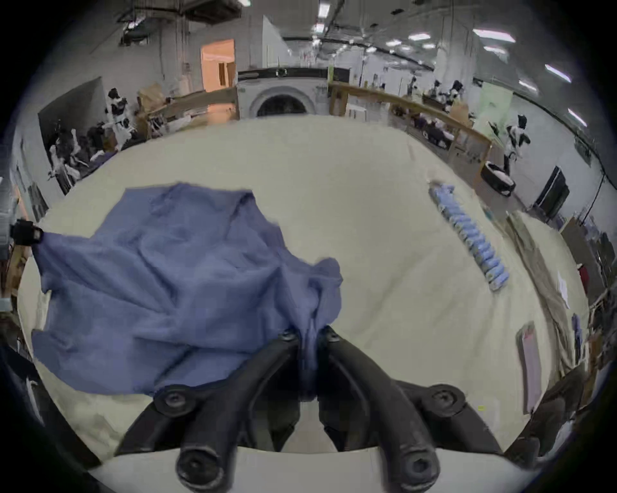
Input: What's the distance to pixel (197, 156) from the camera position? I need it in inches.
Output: That's 15.7 inches.
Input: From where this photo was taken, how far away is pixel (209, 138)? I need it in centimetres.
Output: Approximately 50.3 centimetres.
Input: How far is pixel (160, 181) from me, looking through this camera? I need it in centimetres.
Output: Maybe 32.3 centimetres.
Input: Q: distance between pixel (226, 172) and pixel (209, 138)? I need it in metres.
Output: Roughly 0.332 metres.
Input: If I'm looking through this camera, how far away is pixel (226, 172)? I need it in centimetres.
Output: I'd estimate 33.2 centimetres.
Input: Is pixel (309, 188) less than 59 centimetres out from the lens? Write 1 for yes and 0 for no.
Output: 1
